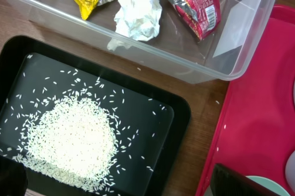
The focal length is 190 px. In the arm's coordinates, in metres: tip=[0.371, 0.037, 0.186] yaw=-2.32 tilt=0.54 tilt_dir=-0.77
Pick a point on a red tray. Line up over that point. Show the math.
Red tray: at (261, 118)
Spot straight below the gripper: (117, 139)
Gap right in the picture ≈ 0.224 m
Gap up in the picture ≈ 0.034 m
Picture right, in the arm's axes = (cos(yaw), sin(yaw)) = (cos(-2.32), sin(-2.32)) = (-0.681, -0.732)
Picture up, in the arm's axes = (-sin(yaw), cos(yaw)) = (0.732, -0.681)
Move = gap right × picture right + gap up × picture up = 0.224 × (-0.681, -0.732) + 0.034 × (0.732, -0.681) = (-0.128, -0.187) m
Target = tip + move = (0.371, 0.037) + (-0.128, -0.187) = (0.243, -0.150) m
Distance to move = √((-0.128)² + (-0.187)²) = 0.227 m
Already lined up (within 0.02 m)? 0.227 ≥ 0.02, so no
